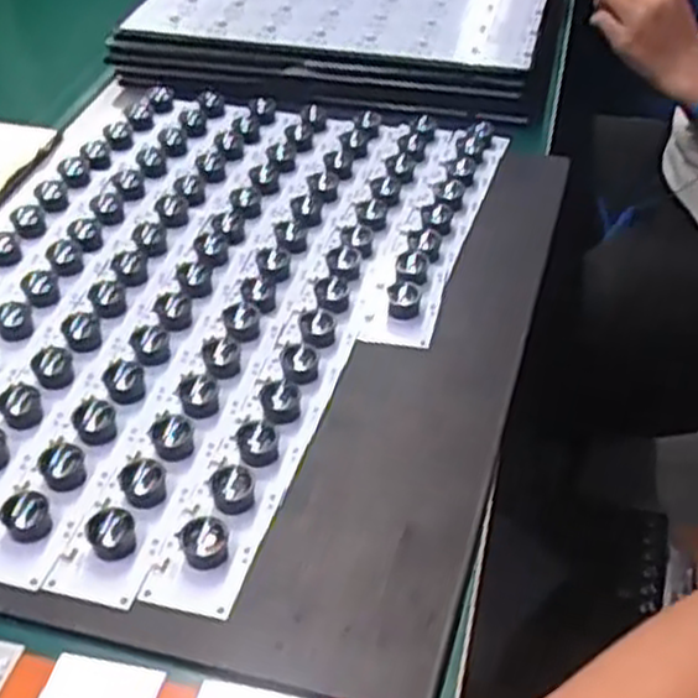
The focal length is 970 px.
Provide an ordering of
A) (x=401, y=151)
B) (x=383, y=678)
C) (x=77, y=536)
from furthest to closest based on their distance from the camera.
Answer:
(x=401, y=151) → (x=77, y=536) → (x=383, y=678)

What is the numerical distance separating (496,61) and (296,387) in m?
0.415

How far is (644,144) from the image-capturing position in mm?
1165

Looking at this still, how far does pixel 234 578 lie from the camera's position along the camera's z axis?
0.455 metres

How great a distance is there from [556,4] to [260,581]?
28.75 inches

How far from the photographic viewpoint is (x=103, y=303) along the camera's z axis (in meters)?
0.599

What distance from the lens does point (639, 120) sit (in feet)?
3.797

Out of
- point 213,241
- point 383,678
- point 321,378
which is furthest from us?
point 213,241

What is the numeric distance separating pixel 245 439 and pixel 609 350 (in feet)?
1.890

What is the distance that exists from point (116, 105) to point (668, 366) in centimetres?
59.8

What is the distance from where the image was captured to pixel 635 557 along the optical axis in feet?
3.541

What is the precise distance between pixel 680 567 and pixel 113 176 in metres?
0.732

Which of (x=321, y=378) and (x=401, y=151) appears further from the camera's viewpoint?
(x=401, y=151)

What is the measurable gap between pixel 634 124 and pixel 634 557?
0.512m

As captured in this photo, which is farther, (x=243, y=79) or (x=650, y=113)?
(x=650, y=113)

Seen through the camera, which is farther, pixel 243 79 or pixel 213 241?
pixel 243 79

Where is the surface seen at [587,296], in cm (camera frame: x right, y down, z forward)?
(23.2, -5.1, 93.8)

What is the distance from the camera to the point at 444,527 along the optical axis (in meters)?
0.479

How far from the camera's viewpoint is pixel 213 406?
54.4 cm

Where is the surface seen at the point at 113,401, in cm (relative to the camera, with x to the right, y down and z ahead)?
(-12.8, 2.9, 53.7)

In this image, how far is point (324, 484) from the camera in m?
0.496

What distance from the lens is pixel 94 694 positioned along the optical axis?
380 millimetres

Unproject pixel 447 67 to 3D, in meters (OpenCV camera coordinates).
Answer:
(0.081, -0.232, 0.802)
